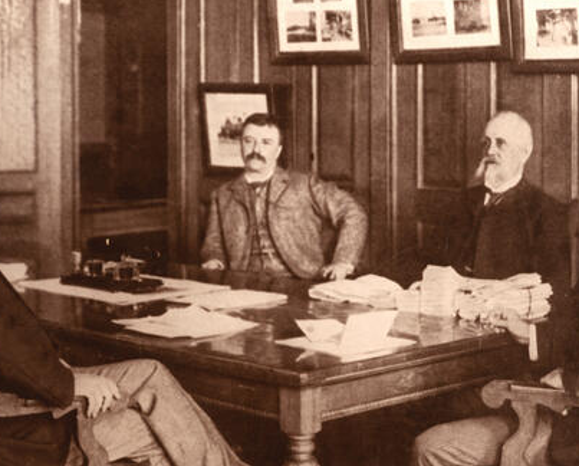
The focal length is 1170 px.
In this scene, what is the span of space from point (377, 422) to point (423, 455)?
0.78 m

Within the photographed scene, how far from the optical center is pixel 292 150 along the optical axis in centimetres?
525

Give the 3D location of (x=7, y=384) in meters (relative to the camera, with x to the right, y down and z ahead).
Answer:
(-0.66, 0.36, 2.73)

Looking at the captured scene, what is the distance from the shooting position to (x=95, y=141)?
7.28 meters

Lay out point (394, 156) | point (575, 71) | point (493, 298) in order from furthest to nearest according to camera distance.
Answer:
point (394, 156) → point (575, 71) → point (493, 298)

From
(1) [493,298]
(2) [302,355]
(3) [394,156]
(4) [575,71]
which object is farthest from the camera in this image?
(3) [394,156]

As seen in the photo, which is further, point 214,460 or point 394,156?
point 394,156

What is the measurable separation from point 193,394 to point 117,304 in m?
0.73

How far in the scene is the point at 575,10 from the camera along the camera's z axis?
13.4ft

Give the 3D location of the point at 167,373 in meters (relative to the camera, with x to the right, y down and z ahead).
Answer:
(-0.31, 0.36, 2.97)

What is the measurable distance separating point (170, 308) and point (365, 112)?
180 cm

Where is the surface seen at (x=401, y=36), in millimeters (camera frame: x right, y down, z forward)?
(452, -790, 4725)

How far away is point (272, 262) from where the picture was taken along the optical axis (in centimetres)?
471

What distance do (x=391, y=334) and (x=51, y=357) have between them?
89 cm

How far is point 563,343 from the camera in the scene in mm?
2962

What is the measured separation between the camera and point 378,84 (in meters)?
4.86

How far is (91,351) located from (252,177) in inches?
62.8

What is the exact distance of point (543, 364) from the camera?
3144 millimetres

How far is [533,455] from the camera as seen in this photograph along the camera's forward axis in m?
2.76

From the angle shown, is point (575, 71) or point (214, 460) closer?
point (214, 460)

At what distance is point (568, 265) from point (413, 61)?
115cm

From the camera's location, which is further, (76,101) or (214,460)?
(76,101)

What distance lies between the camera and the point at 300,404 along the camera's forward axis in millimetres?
2626
